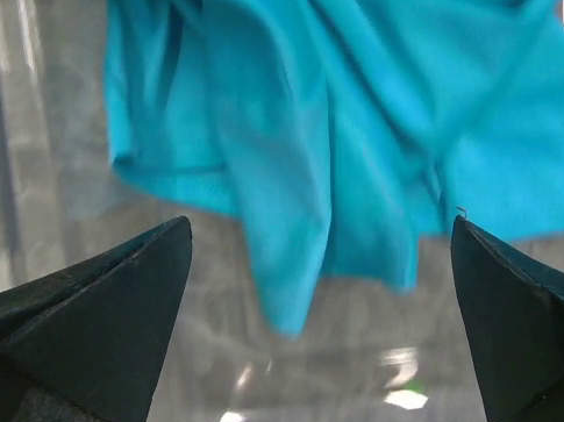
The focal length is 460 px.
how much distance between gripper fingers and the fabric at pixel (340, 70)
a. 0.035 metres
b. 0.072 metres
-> b. 0.072 metres
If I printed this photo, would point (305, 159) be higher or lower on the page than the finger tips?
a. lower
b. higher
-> b. higher
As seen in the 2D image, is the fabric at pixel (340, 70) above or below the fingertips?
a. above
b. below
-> a. above
